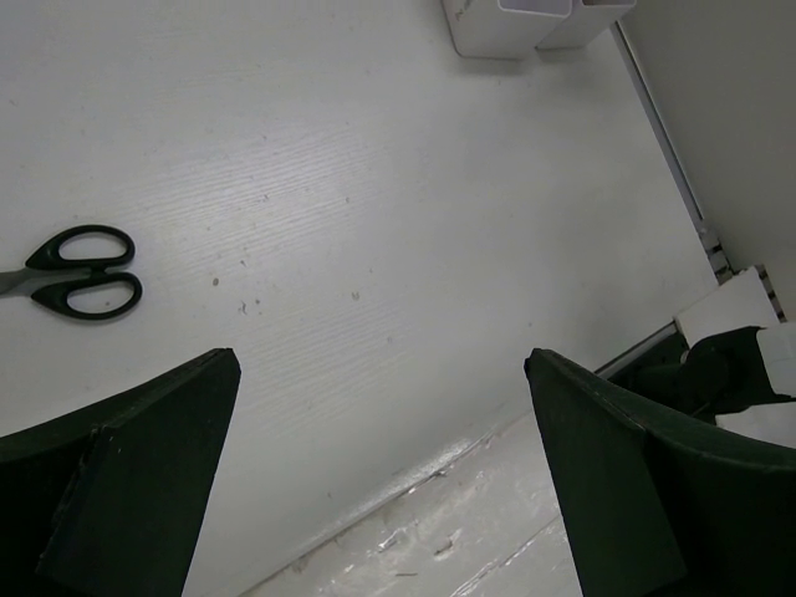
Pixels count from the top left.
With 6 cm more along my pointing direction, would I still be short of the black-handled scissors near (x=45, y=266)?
Yes.
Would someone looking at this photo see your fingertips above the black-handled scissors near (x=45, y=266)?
No.
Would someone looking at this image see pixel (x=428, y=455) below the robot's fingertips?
Yes.
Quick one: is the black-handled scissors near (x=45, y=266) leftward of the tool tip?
Yes.
